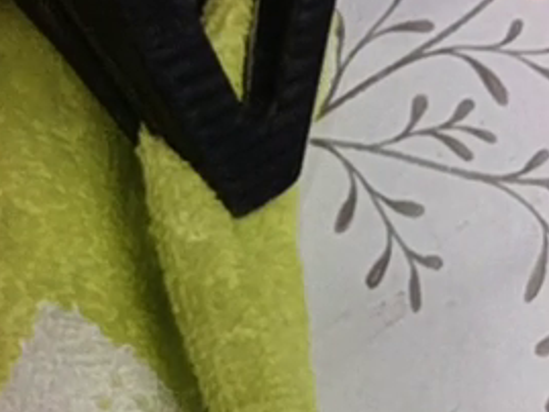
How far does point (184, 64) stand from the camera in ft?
0.279

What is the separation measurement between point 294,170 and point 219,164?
0.63 inches

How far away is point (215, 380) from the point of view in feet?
0.294

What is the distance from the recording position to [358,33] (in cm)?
13.1

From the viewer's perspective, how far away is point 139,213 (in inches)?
4.10

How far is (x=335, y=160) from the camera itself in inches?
4.84

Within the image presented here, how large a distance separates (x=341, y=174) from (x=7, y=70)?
0.197 ft

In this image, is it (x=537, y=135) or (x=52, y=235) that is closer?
(x=52, y=235)

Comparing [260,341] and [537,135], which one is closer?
[260,341]

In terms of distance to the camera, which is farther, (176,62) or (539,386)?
(539,386)

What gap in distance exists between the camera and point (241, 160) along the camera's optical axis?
3.89 inches

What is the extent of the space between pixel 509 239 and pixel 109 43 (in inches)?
3.07

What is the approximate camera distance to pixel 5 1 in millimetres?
111

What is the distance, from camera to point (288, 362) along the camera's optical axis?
9.9cm

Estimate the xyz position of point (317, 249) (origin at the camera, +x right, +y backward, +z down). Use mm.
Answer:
(7, -118, 7)

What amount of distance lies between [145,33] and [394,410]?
0.236ft

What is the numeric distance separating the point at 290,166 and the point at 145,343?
0.113 feet

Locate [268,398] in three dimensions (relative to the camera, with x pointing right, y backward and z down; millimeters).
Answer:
(-1, -89, 25)

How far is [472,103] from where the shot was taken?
0.128 m

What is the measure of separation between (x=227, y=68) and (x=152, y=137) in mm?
15

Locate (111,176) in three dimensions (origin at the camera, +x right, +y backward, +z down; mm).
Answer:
(-25, -105, -5)
